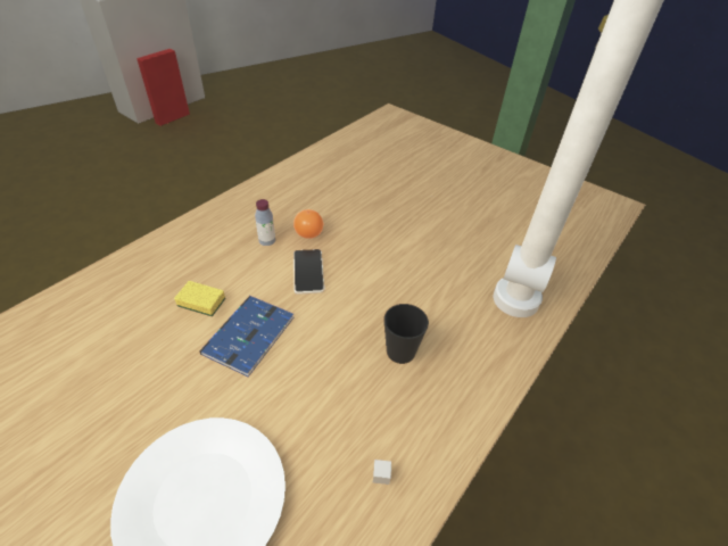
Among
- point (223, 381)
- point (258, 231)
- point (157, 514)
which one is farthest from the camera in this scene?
point (258, 231)

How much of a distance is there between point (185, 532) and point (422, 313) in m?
0.543

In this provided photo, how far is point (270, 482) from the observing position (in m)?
0.760

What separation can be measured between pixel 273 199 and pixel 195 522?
0.848 metres

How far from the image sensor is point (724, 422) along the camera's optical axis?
1.744m

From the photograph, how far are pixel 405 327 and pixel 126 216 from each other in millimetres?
2031

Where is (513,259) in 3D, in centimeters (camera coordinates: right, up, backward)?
(31.6, 2.8, -98.2)

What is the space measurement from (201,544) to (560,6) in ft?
7.782

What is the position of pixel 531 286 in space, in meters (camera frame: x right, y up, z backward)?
(0.358, -0.028, -0.991)

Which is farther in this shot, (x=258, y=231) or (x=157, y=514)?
(x=258, y=231)

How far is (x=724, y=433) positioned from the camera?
5.615 feet

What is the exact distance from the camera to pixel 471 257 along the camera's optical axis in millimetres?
1187

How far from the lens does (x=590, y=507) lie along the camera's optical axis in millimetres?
1507

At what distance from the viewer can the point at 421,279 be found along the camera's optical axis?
1125 millimetres

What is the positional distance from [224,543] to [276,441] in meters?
0.172

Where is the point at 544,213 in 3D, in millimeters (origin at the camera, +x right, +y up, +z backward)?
(344, 114, -888)

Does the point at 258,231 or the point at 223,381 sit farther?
the point at 258,231

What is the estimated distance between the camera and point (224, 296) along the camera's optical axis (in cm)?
104.5

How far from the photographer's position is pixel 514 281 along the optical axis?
100.5cm

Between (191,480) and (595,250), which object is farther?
(595,250)

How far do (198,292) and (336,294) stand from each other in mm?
305

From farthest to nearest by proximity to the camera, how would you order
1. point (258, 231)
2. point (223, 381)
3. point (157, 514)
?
point (258, 231)
point (223, 381)
point (157, 514)

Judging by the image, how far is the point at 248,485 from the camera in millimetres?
766
